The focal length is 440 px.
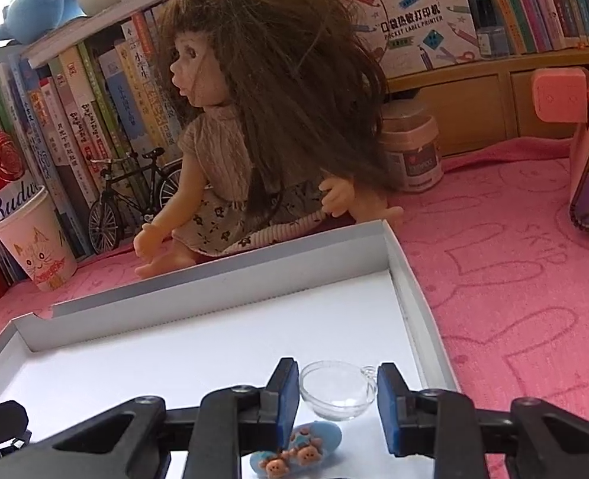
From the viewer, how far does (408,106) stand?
349mm

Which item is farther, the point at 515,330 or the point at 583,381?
the point at 515,330

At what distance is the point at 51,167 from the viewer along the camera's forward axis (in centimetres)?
45.8

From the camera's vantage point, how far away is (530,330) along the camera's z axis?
18.7 cm

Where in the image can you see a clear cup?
[338,390]

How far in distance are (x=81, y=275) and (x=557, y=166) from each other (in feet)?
1.566

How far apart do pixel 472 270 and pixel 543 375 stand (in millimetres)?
93

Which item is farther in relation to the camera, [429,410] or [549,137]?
[549,137]

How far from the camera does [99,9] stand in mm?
412

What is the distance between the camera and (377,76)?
0.296m

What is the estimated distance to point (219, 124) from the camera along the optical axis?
34.2 cm

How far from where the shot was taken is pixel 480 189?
331 mm

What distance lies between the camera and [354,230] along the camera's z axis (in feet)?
0.861

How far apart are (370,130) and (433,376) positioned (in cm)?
20.3

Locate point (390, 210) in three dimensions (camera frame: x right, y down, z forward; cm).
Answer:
(6.7, -2.1, 30.5)

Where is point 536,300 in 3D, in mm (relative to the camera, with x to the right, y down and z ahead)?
(125, 31, 203)

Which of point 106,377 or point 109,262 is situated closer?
point 106,377

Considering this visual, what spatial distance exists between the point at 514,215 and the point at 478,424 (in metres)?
0.246
